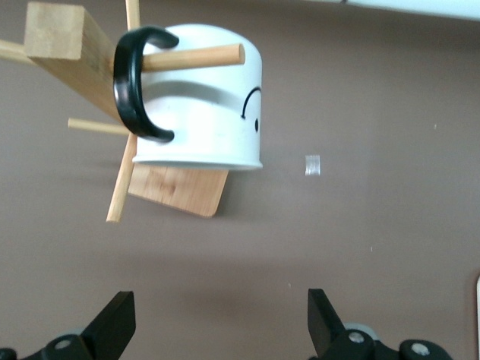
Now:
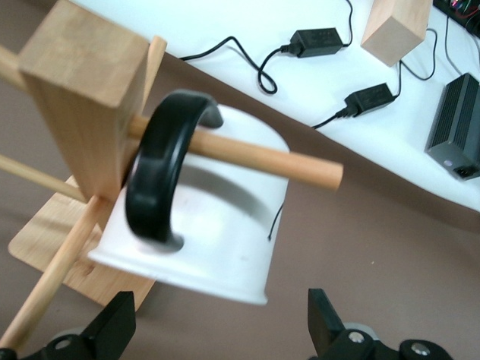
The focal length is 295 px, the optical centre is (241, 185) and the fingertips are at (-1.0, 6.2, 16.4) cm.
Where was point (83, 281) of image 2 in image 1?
[171, 198]
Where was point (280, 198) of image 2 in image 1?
[248, 84]
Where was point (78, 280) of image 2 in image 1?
[168, 198]
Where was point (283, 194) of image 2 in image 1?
[251, 79]
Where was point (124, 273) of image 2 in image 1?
[199, 183]
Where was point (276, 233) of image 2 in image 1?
[256, 113]
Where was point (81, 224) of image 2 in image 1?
[129, 146]
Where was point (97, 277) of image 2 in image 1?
[180, 192]
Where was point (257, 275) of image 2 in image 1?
[240, 145]
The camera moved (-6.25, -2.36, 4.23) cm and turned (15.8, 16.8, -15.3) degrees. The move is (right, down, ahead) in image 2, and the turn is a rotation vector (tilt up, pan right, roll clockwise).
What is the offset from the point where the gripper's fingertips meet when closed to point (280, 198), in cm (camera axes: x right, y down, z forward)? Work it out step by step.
In image 1: (248, 84)
Lens distortion: small
Corrected for the turn = (248, 84) rotated by (-15.8, -16.8, 15.3) degrees = (177, 161)
Shift in x = 177 - 280 = -103 px
Pixels from centre = 177 - 241 = -64 px
Depth = (focal length * move right - pixels from centre * move ahead) / shift = (295 * (-6.25) - (-64) * 4.23) / (-103) = (-1843.75 - (-270.72)) / (-103) = -1573.03 / (-103) = 15.3 cm
Right of the camera = (x - centre x) * depth / focal length = (280 - 241) * 15.3 / 295 = 2.0 cm
Down from the camera = (y - centre y) * depth / focal length = (198 - 185) * 15.3 / 295 = 0.7 cm
Offset = (right, down, depth) - fingertips = (2.0, 0.7, 15.3) - (-1.0, 6.2, 16.4) = (3.0, -5.5, -1.1) cm
Between the fingers? no
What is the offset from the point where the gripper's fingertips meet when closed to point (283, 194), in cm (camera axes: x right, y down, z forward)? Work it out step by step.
In image 1: (251, 79)
Lens distortion: small
Corrected for the turn = (251, 79) rotated by (-15.8, -16.8, 15.3) degrees = (182, 158)
Shift in x = 182 - 283 = -101 px
Pixels from centre = 182 - 241 = -59 px
Depth = (focal length * move right - pixels from centre * move ahead) / shift = (295 * (-6.25) - (-59) * 4.23) / (-101) = (-1843.75 - (-249.57)) / (-101) = -1594.18 / (-101) = 15.8 cm
Right of the camera = (x - centre x) * depth / focal length = (283 - 241) * 15.8 / 295 = 2.2 cm
Down from the camera = (y - centre y) * depth / focal length = (194 - 185) * 15.8 / 295 = 0.5 cm
Offset = (right, down, depth) - fingertips = (2.2, 0.5, 15.8) - (-1.0, 6.2, 16.4) = (3.2, -5.7, -0.6) cm
Between the fingers? no
